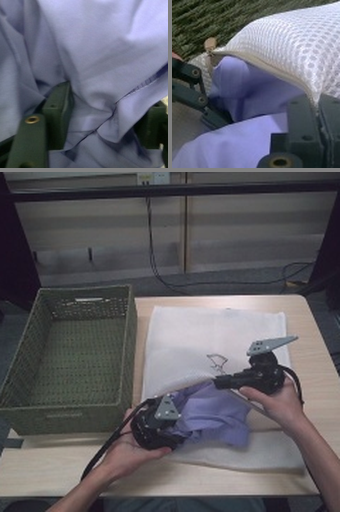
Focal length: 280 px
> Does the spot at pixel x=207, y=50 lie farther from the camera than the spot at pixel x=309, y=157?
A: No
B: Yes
B
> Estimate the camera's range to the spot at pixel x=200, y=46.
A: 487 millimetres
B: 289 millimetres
B
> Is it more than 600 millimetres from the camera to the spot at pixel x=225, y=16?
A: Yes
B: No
B
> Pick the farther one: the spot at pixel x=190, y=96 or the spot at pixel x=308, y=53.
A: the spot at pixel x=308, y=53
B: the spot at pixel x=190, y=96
B
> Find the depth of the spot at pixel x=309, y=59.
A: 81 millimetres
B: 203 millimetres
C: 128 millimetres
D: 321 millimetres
C
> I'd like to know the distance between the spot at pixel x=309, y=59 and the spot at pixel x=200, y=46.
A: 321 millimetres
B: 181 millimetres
B
